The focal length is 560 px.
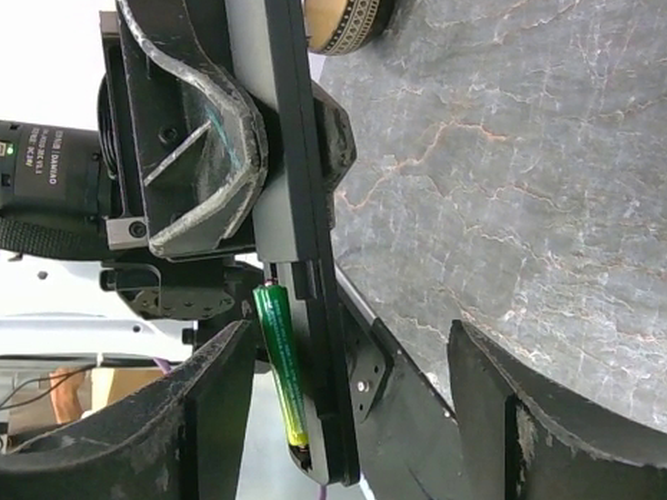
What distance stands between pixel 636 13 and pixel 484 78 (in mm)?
120

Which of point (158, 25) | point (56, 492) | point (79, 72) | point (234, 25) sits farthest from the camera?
point (79, 72)

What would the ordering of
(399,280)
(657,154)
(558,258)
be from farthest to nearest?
(399,280) → (558,258) → (657,154)

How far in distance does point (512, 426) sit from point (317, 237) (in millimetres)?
61

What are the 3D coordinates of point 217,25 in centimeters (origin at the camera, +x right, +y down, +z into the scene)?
(-4.2, -8.1, 20.4)

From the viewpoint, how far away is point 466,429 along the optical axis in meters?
0.12

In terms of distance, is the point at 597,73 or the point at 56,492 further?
the point at 597,73

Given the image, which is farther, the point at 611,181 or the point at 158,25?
the point at 611,181

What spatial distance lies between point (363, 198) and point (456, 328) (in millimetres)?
410

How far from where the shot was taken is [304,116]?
5.01 inches

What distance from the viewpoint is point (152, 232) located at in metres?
0.18

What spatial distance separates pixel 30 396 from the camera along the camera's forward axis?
2.483ft

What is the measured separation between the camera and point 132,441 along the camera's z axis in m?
0.07

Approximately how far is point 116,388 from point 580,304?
0.76m

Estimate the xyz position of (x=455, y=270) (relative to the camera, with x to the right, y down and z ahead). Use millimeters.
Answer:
(89, 15, 405)

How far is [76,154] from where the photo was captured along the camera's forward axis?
25.8cm

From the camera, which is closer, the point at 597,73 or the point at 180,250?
the point at 180,250

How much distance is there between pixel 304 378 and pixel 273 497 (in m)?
0.57

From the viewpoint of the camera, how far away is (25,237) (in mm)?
261

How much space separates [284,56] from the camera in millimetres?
126

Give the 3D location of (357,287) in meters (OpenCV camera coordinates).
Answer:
(0.023, 0.035, 0.528)

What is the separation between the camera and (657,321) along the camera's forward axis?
0.863ft

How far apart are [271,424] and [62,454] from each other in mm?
635
